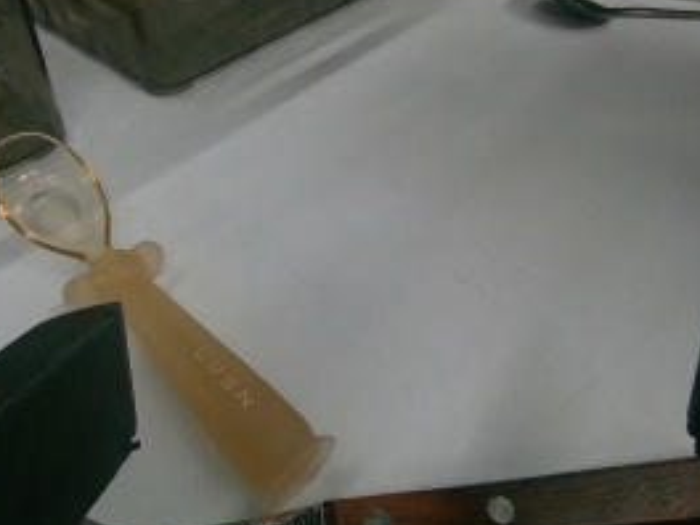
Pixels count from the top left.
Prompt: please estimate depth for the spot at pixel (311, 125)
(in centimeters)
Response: 21.8 cm.

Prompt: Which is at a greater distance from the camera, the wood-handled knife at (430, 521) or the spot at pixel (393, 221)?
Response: The spot at pixel (393, 221).

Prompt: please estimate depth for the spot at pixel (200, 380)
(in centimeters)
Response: 12.7 cm.

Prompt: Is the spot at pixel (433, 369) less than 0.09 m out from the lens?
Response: No.

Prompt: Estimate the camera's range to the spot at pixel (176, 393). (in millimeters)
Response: 141 mm.

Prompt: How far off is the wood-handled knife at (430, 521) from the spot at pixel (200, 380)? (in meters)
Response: 0.058 m.

